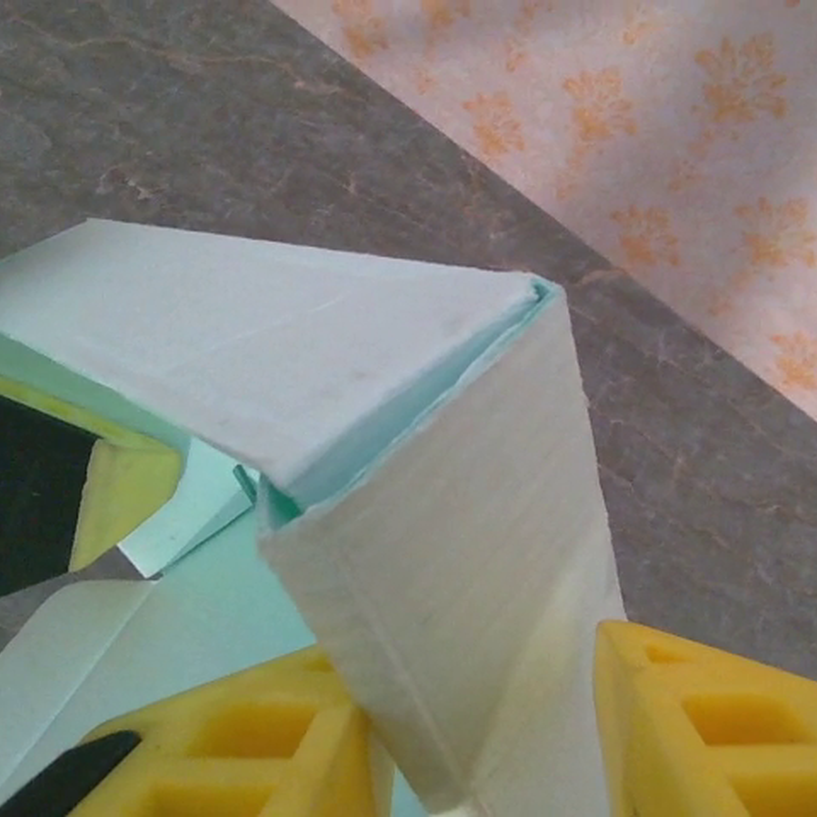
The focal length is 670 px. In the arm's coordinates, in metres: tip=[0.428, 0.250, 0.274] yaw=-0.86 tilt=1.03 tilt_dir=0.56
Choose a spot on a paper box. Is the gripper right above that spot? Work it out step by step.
Paper box: at (397, 399)
Going straight down, the gripper lands at: (496, 653)
Offset right in the image ≈ -0.019 m
Offset up in the image ≈ 0.019 m
Image right, in the arm's axes = (cos(yaw), sin(yaw)) = (cos(-0.86), sin(-0.86)) = (0.652, -0.758)
Image up, in the arm's axes = (-sin(yaw), cos(yaw)) = (0.758, 0.652)
Move = offset right × image right + offset up × image up = -0.019 × (0.652, -0.758) + 0.019 × (0.758, 0.652) = (0.002, 0.027) m
Target = tip + move = (0.428, 0.250) + (0.002, 0.027) = (0.430, 0.277) m
Distance to move = √(0.002² + 0.027²) = 0.027 m
Lined up (within 0.02 m)? 0.027 ≥ 0.02, so no
